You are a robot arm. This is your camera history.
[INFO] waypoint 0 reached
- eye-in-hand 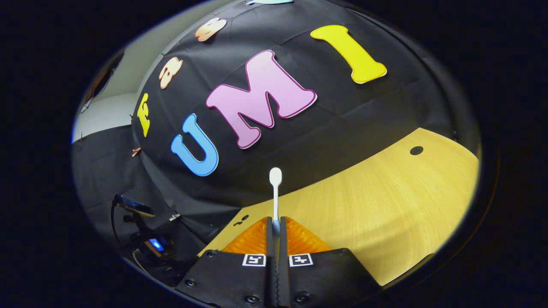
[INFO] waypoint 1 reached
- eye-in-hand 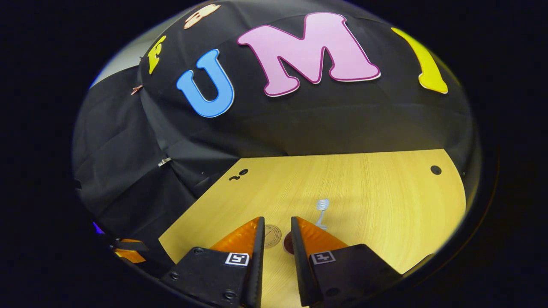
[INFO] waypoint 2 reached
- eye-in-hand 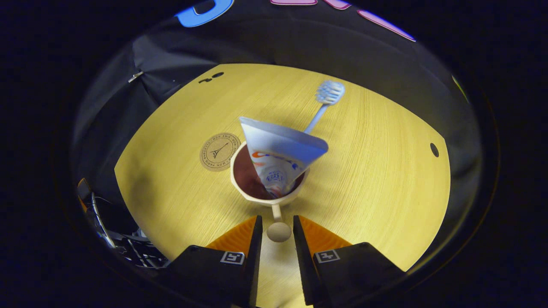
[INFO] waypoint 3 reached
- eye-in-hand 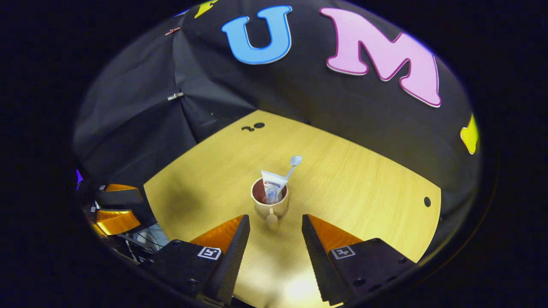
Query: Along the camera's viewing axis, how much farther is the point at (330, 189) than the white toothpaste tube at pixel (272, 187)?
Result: 0.13 metres
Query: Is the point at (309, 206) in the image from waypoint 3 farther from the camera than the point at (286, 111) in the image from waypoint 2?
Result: Yes
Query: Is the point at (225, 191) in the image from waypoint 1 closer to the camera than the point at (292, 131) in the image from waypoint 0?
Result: No
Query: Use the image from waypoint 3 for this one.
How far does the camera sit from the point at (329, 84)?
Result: 0.36 metres
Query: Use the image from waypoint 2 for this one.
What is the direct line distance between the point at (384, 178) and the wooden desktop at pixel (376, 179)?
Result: 0.02 metres
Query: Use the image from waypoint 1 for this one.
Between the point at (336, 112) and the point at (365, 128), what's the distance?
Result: 0.11 metres
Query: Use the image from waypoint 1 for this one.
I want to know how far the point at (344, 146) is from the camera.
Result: 0.45 metres
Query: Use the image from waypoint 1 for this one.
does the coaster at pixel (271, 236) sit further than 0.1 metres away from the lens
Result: Yes
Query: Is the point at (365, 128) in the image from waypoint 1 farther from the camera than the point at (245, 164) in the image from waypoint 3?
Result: No
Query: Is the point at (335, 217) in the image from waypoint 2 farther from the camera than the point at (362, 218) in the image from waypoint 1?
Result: No
